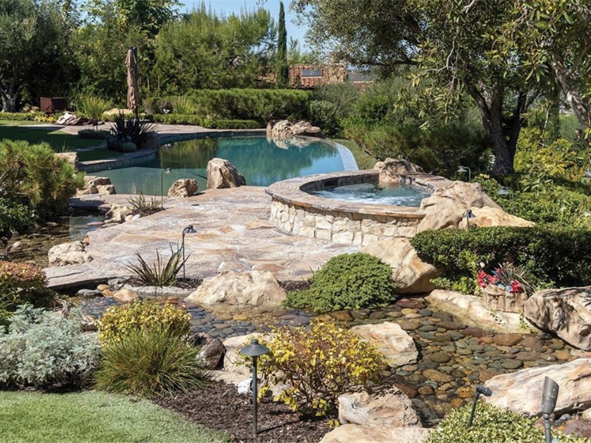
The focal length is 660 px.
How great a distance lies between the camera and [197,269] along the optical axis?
10238mm

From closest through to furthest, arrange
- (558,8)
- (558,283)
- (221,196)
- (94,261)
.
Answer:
(558,8)
(558,283)
(94,261)
(221,196)

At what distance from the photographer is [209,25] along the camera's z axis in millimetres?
43229

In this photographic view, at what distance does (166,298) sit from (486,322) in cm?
428

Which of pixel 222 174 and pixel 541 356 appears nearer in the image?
pixel 541 356

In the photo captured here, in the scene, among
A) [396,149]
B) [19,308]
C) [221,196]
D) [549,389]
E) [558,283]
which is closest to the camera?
[549,389]

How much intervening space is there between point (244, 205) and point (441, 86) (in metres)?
8.01

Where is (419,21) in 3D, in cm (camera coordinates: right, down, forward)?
(303, -490, 1612)

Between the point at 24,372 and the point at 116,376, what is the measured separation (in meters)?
0.77

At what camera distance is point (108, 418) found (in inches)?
204

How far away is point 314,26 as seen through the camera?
56.1 feet

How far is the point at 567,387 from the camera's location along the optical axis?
5.77 m

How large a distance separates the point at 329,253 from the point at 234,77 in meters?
33.0

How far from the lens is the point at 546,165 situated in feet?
21.8

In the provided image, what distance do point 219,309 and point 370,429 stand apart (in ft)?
13.5

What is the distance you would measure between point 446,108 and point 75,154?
15.0m

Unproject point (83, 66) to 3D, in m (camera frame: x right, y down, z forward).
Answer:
(-12.91, -9.48, 40.37)

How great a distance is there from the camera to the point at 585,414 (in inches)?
225

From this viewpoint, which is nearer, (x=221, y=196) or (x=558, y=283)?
(x=558, y=283)

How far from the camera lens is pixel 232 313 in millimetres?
8576

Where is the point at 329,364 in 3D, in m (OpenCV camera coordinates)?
(0.28, 1.19, 5.49)

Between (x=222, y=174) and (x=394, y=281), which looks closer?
(x=394, y=281)

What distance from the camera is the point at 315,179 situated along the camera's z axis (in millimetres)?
15325
